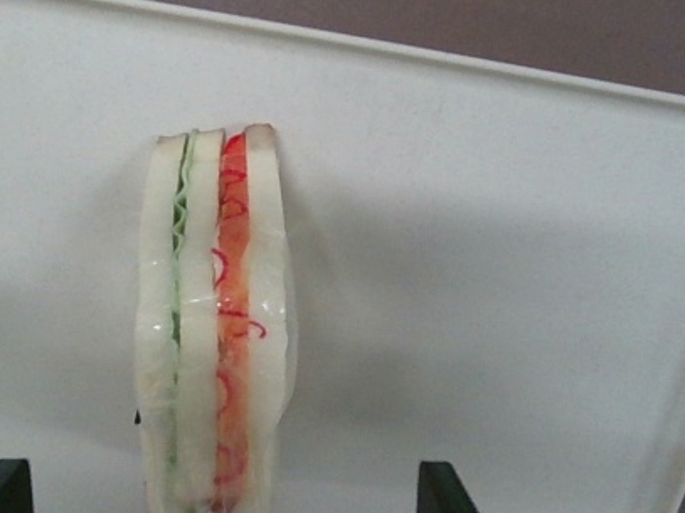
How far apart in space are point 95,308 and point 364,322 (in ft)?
0.379

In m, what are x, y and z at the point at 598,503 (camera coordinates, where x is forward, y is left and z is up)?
(0.319, -0.120, -0.117)

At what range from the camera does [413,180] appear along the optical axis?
0.882 feet

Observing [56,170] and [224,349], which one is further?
[56,170]

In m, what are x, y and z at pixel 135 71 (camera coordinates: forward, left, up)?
(0.246, 0.080, 0.072)

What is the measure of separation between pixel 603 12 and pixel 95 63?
0.643 ft

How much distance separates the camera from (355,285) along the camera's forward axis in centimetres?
27.8

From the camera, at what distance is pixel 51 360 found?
274mm

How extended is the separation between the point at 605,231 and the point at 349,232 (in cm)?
10.7

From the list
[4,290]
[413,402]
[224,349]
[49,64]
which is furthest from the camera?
[413,402]

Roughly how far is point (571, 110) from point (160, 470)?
0.670ft

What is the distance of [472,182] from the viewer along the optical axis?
27.2 cm

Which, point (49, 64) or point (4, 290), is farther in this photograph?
point (4, 290)

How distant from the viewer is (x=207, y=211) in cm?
21.6

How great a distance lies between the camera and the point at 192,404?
190mm

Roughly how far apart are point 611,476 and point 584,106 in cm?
17.1

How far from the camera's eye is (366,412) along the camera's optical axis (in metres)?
0.295

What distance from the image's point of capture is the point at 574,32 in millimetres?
261

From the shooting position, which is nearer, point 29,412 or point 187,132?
point 187,132

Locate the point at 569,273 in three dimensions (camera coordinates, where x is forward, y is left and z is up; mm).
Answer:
(286, -95, -7)

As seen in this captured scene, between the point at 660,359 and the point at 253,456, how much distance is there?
198 mm

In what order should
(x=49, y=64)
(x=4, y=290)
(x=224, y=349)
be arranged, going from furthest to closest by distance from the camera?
(x=4, y=290)
(x=49, y=64)
(x=224, y=349)

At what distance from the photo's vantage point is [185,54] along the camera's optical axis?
0.247 meters
